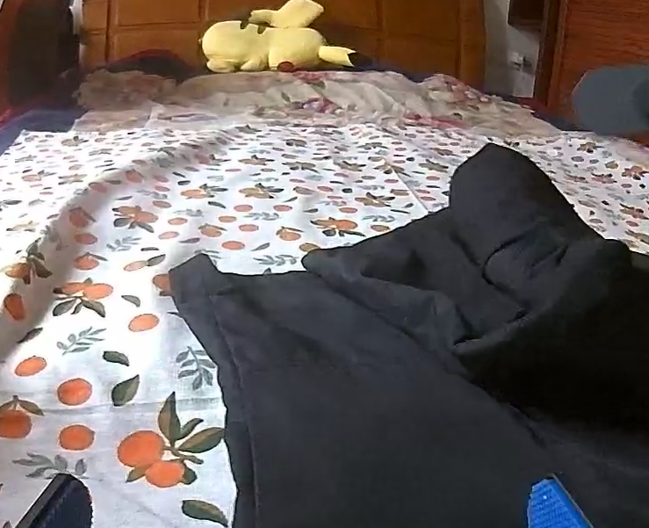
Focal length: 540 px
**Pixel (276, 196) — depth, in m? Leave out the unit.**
0.628

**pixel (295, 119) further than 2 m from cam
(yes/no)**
no

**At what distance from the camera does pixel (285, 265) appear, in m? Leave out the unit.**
0.455

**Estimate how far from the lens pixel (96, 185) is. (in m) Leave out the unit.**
0.546

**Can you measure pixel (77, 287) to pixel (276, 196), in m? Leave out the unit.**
0.296

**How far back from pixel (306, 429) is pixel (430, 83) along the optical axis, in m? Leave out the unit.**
1.529

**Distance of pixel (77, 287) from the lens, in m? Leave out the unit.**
0.380

